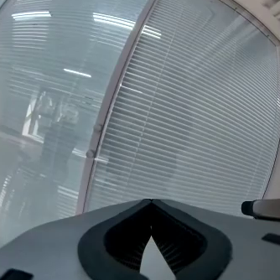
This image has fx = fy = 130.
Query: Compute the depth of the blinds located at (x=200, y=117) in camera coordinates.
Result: 54 cm.
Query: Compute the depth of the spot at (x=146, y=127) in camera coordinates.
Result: 54 cm.
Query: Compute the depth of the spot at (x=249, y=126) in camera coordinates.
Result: 57 cm.
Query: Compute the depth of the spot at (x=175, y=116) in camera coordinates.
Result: 54 cm.
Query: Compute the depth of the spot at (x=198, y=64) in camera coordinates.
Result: 53 cm.
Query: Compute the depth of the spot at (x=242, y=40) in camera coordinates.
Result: 54 cm.
